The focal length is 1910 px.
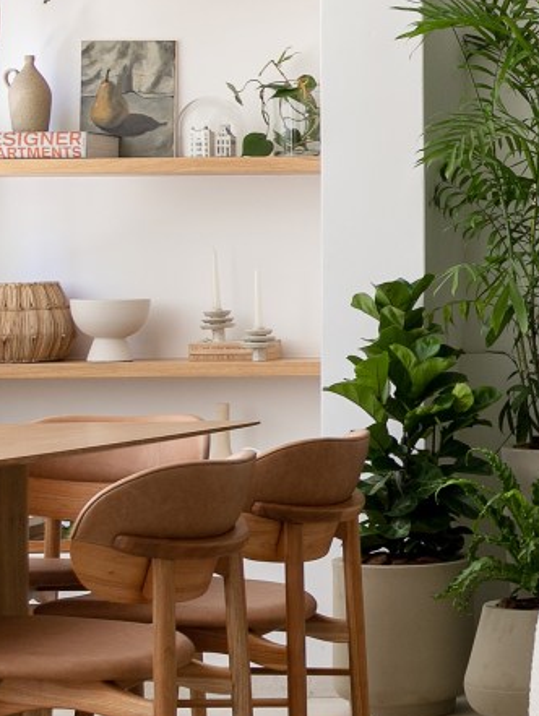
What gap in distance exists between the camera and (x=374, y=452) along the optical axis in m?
5.19

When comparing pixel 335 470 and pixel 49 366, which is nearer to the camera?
pixel 335 470

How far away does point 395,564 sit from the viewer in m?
5.21

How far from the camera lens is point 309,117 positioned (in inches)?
240

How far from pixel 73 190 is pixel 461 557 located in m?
1.93

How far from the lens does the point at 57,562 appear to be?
4.60 meters

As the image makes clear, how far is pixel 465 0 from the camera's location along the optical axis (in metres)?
5.60

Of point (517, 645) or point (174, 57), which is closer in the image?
point (517, 645)

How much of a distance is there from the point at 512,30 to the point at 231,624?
2.38m

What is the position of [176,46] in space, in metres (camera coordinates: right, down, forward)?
(-0.31, -1.03, 6.28)

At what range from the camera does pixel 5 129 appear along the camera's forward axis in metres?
6.40

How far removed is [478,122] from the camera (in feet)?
17.5

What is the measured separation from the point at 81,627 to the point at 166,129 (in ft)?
9.73

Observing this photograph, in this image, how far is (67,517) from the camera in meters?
4.38

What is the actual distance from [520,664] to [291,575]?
48.1 inches

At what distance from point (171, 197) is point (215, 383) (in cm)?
64

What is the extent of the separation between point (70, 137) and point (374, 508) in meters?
1.70

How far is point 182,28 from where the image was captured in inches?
248

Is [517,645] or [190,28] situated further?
[190,28]

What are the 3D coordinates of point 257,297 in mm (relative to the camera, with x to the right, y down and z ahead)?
(-40, -197, 6228)

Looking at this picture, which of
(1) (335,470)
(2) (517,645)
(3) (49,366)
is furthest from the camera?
(3) (49,366)

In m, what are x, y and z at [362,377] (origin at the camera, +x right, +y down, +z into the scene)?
(0.25, 0.05, 5.18)

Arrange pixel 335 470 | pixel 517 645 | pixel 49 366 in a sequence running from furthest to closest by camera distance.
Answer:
pixel 49 366
pixel 517 645
pixel 335 470
